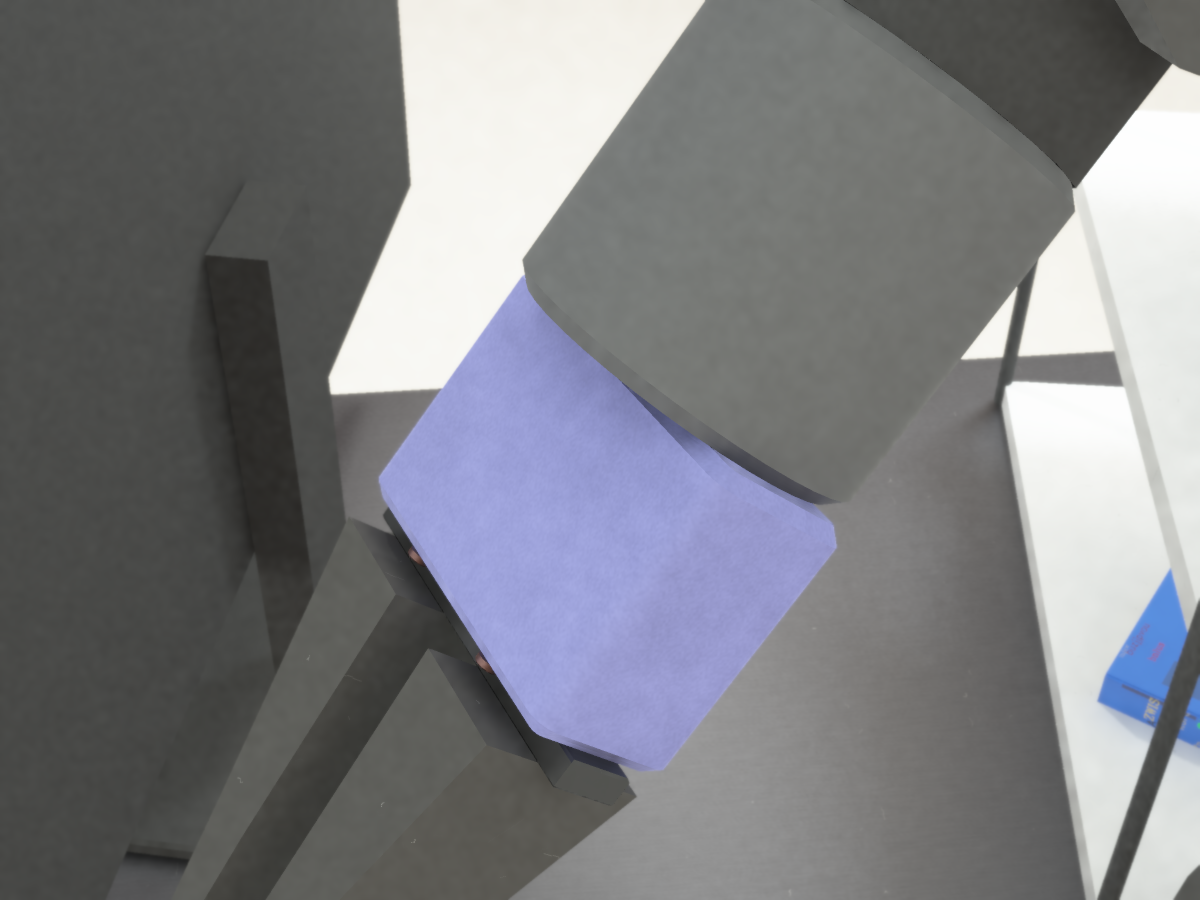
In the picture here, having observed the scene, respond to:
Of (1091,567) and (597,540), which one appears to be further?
(1091,567)

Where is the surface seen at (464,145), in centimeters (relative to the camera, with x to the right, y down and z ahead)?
(-19.6, -44.0, 246.3)

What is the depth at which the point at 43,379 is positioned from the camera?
528 mm

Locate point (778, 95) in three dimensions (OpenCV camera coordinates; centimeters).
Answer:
(2.8, -5.5, 26.4)

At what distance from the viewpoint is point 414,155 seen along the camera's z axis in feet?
8.005

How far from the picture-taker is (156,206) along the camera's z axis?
607 mm

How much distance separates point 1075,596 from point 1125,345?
187mm

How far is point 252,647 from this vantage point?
867mm

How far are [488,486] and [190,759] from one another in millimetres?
552

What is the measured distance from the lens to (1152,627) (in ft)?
2.790

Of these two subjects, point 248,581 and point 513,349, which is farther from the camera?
point 248,581

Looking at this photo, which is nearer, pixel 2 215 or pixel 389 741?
pixel 389 741

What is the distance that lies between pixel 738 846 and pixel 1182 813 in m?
0.206

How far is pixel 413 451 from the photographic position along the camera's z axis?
32.8cm

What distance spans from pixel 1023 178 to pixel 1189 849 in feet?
1.932

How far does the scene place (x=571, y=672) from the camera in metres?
0.274

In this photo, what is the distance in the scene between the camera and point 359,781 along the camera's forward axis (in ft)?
0.991

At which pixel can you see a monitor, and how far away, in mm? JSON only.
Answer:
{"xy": [170, 392], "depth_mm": 639}
